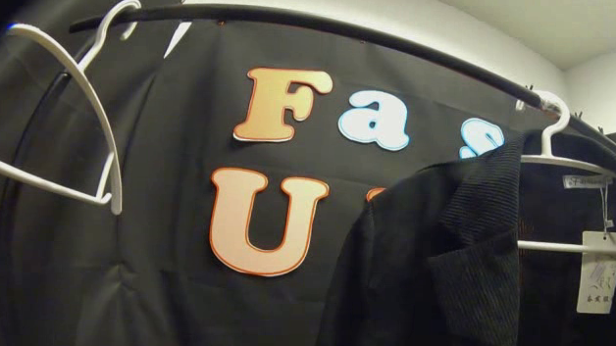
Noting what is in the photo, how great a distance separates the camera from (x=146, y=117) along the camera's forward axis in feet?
2.929

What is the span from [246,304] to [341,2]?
193.1 cm

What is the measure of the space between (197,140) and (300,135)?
0.999 ft

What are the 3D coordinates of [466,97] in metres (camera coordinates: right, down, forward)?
(0.563, -0.351, 1.049)

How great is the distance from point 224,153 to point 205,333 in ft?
1.822

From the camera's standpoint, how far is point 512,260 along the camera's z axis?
0.660 ft

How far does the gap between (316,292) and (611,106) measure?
2460 millimetres

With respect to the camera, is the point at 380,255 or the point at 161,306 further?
the point at 161,306

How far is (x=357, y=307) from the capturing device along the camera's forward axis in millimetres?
258

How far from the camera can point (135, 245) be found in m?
0.765

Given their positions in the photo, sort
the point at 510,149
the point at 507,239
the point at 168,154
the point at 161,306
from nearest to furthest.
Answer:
the point at 507,239 < the point at 510,149 < the point at 161,306 < the point at 168,154

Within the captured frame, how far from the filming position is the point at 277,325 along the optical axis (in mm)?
734

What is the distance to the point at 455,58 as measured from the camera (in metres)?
0.250

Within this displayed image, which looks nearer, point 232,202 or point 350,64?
point 232,202

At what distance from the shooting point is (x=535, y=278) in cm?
22.0

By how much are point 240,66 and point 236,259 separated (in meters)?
0.715

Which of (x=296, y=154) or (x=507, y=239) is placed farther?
(x=296, y=154)

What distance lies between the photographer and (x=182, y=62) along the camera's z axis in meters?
1.001

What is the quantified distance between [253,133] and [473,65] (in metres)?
0.718

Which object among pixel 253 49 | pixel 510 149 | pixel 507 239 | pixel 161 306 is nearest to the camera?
pixel 507 239

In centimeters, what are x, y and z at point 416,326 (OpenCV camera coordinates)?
(9.0, 15.1, 22.9)

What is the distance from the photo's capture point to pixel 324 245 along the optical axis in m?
0.801

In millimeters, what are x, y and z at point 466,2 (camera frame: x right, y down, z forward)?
(1060, -1631, 1931)
